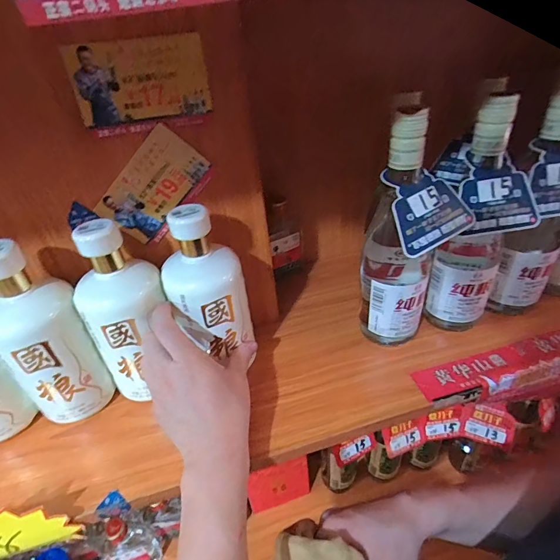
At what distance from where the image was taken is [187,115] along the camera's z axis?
0.33m

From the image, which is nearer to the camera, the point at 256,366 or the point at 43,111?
the point at 43,111

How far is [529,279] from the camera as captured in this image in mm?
425

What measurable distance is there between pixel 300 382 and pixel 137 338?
0.596 feet

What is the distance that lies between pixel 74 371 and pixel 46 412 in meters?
0.07

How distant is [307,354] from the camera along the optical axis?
0.44 m

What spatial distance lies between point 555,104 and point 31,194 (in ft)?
1.64

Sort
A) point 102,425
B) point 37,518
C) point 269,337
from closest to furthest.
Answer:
point 37,518 → point 102,425 → point 269,337

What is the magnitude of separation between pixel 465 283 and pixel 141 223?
13.84 inches

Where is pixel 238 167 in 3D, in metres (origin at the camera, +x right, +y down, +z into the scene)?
(-0.042, -0.114, 0.368)

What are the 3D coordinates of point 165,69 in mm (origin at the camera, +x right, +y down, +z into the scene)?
(-96, -177, 306)

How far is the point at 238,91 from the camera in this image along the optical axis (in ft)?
1.09

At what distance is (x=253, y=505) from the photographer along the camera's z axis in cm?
62.7

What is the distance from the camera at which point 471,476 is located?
65.0 centimetres

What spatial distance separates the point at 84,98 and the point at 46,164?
0.07m

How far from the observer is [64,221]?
0.35 m

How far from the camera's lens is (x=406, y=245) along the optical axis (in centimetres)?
32.7

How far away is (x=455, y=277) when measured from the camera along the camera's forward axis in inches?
15.77

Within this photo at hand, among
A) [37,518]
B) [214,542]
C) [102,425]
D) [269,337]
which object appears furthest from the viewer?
[269,337]

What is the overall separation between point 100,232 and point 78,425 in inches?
8.49

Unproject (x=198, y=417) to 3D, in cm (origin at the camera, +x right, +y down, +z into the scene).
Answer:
(-6.9, 11.6, 30.6)

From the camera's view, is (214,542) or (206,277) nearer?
(214,542)

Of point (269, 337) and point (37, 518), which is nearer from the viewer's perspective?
point (37, 518)
